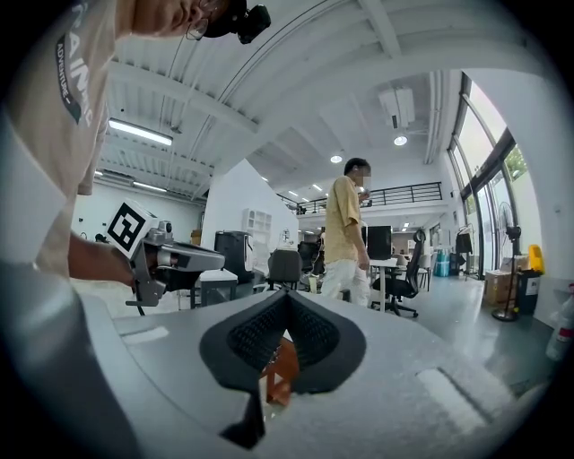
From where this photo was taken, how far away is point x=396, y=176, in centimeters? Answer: around 495.9 centimeters
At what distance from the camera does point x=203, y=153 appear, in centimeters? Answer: around 235.2 centimeters
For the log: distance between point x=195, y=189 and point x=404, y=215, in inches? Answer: around 319.7 inches
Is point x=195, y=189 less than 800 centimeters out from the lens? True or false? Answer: true
